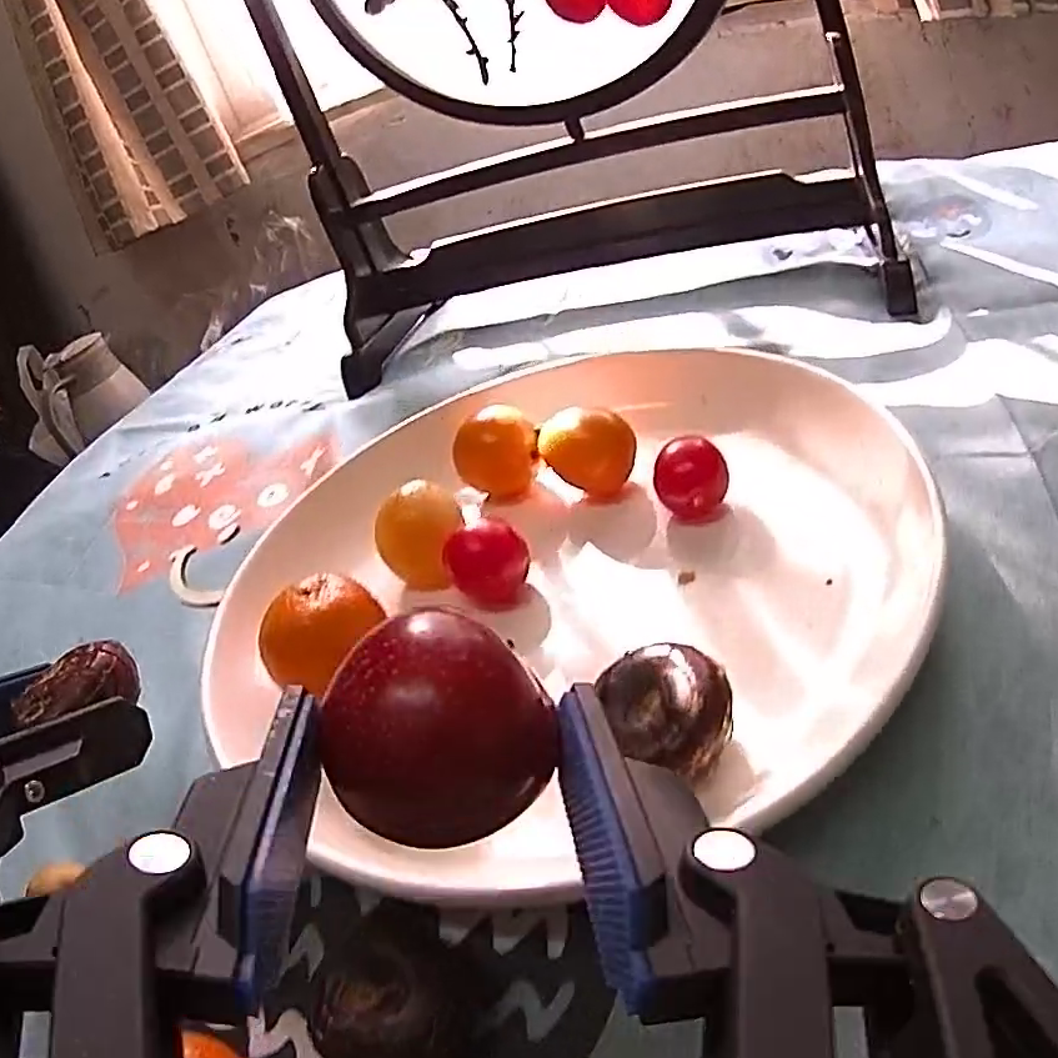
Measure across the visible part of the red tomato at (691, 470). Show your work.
Actual span ≈ 3.1 cm
Opposite edges: (691, 435), (691, 521)
Apparent span = 521 - 435 = 86 px
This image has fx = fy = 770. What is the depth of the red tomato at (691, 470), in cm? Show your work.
Distance from the camera = focal length × actual span / apparent span = 770 × 3.1 / 86 = 27.8 cm
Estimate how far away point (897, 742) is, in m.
0.173
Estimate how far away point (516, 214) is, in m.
1.101
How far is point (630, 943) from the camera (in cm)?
6.5
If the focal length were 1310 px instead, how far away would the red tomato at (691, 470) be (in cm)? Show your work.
Distance from the camera = focal length × actual span / apparent span = 1310 × 3.1 / 86 = 47.2 cm
